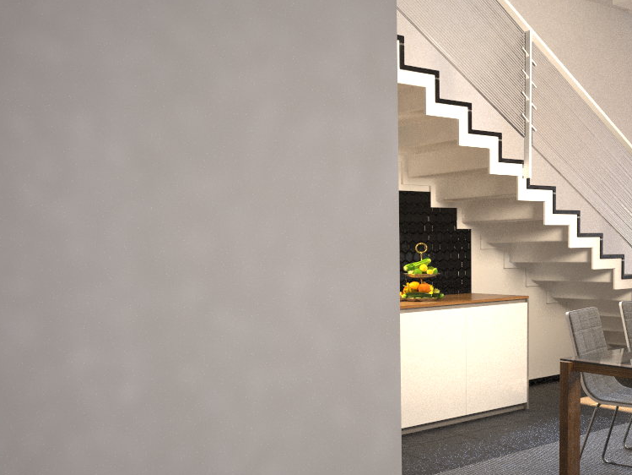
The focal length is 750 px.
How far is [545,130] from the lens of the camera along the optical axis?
535cm

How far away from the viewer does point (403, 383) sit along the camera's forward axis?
16.3 feet

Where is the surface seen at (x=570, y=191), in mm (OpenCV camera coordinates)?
(2389, -427, 7043)

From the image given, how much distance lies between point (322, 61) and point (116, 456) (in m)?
0.21

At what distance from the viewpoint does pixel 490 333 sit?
548 cm

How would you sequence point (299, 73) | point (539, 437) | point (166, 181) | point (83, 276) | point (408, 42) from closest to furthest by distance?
point (83, 276) → point (166, 181) → point (299, 73) → point (539, 437) → point (408, 42)

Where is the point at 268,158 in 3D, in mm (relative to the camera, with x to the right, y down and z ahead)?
(-22, -37, 355)

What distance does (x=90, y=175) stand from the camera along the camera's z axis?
31cm

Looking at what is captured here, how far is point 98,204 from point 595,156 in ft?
19.1

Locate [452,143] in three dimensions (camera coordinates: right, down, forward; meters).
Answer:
(0.94, -0.64, 5.18)

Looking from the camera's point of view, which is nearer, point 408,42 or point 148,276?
point 148,276

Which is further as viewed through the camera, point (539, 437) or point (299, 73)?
point (539, 437)

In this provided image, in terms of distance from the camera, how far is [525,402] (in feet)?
18.8

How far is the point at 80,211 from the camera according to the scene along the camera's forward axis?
1.00 feet

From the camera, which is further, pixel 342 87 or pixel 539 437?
pixel 539 437

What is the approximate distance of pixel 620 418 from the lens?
533 centimetres

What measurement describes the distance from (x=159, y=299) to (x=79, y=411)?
6cm

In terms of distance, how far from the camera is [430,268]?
17.9 ft

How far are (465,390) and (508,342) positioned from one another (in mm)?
562

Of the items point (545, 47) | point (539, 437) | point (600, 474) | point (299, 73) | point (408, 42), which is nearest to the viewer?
point (299, 73)

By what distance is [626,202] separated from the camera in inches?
233

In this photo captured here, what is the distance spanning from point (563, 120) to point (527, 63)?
0.52m

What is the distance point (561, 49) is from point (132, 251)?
23.8 feet
